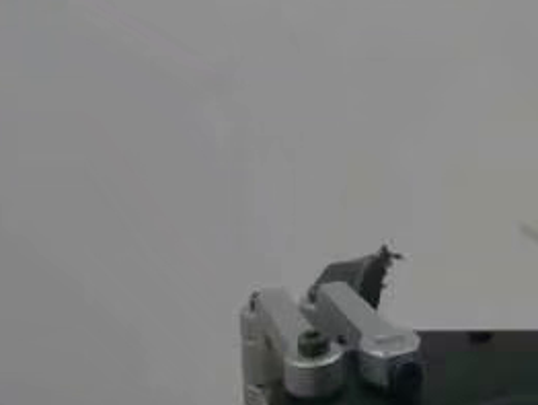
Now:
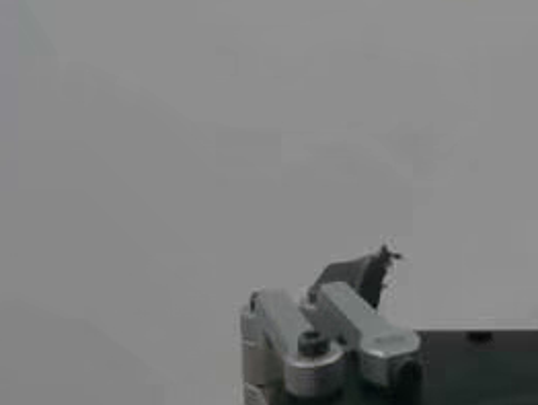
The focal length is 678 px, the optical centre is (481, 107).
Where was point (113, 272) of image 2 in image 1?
[105, 199]
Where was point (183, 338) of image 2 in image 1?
[178, 262]
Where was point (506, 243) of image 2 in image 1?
[495, 167]
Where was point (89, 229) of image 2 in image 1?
[77, 157]
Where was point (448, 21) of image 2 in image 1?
out of view
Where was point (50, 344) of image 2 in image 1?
[45, 270]
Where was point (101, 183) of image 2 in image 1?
[87, 111]
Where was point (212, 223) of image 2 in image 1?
[201, 149]
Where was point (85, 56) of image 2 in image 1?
out of view
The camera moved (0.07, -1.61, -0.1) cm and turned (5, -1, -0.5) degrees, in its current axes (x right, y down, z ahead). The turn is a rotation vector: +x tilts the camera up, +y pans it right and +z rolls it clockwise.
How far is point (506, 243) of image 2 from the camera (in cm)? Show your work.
In image 1: (495, 167)
Lens distortion: small
Corrected for the turn = (495, 167) rotated by (-5, 1, 0.5) degrees = (506, 227)
Disparity in y = 227 - 243 = -16 px
Pixels from centre = 227 - 107 = 120 px
Depth = (focal length * move down - pixels from centre * move ahead) / disparity = (678 * (-1.61) - 120 * (-0.1)) / (-16) = (-1091.58 - (-12)) / (-16) = -1079.58 / (-16) = 67.5 cm
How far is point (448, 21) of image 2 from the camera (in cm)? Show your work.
In image 1: out of view, so can't triangulate
Depth: about 69.6 cm
